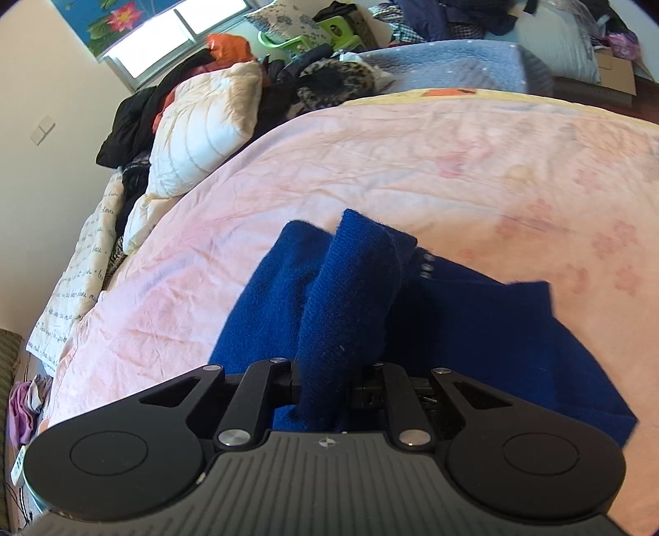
Find the depth of the surface at (455, 209). Report lengths in centimeters. Number only.
=> 22.7
Between the surface at (120, 151) and the surface at (481, 145), which is nearer the lens?
=> surface at (481, 145)
Report the depth value at the pink bed at (412, 165). Report lengths in centimeters. Number only.
=> 27.9
Okay, how far behind the surface at (350, 511) does the surface at (282, 48) sit in centimeters? Number only.
=> 138.9
When you look at this picture and think about how far things are from the camera, which would you say is nearer, the surface at (475, 164) or the surface at (564, 171)?
=> surface at (564, 171)
how far the pink bed at (412, 165) from the surface at (564, 171)
Report lengths in centimeters. Number only.
=> 14.9
